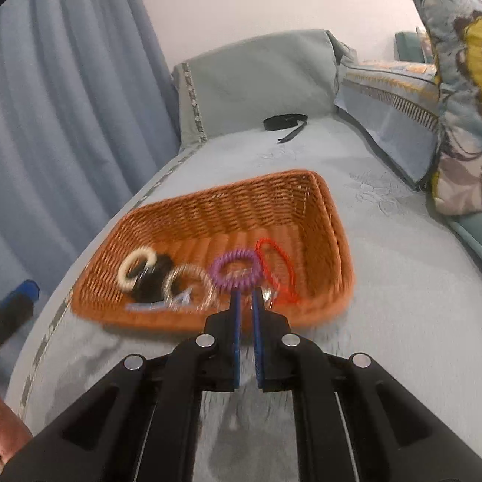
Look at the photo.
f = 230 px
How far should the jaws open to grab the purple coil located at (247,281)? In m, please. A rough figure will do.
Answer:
0.05
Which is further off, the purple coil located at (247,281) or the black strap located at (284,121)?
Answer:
black strap
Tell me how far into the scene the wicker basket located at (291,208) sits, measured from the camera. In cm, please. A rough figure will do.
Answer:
28
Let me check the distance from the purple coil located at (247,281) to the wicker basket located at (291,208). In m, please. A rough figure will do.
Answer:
0.12
